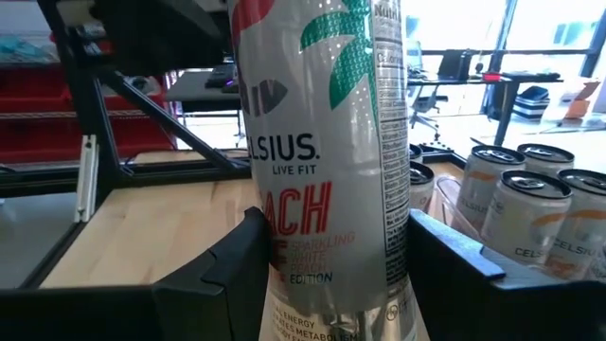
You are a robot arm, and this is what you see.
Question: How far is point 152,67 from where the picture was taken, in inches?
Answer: I'd estimate 5.9 inches.

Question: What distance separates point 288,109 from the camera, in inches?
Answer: The depth is 3.3 inches.

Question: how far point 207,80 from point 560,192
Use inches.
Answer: I'd say 49.7 inches.

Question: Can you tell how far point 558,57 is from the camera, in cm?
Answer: Its depth is about 364.8 centimeters.

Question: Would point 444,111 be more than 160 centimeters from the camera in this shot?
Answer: yep

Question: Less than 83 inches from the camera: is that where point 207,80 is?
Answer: yep

